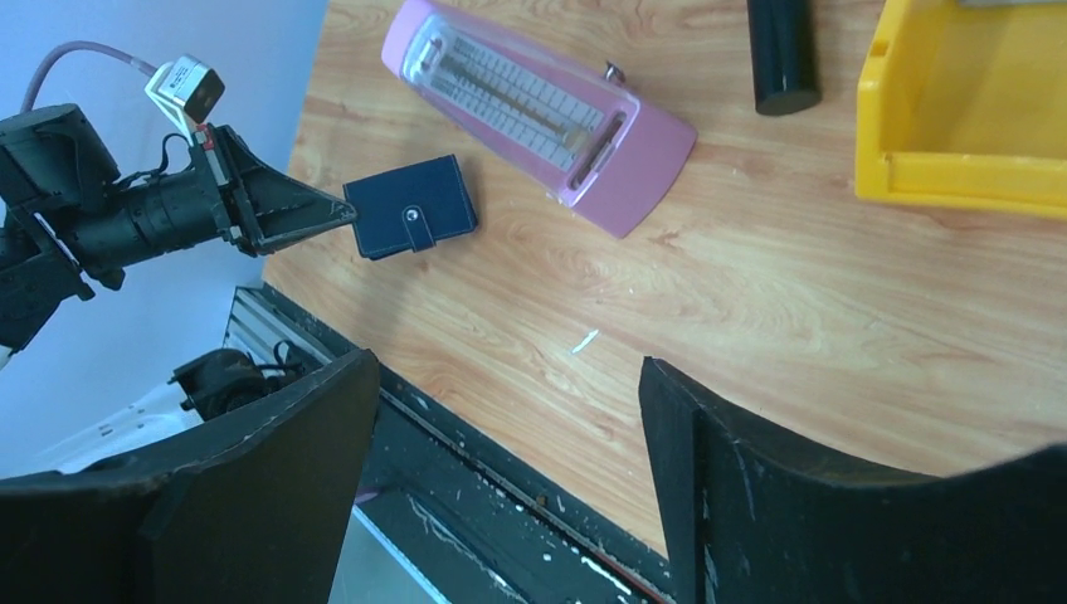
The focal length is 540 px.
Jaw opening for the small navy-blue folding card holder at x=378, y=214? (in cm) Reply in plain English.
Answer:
The real width of the small navy-blue folding card holder at x=378, y=214 is roughly 10.4 cm.
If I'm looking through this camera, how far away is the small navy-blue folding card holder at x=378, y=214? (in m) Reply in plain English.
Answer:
The small navy-blue folding card holder at x=378, y=214 appears at a camera distance of 0.477 m.
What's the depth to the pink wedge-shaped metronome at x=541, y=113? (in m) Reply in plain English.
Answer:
The pink wedge-shaped metronome at x=541, y=113 is at a depth of 0.300 m.
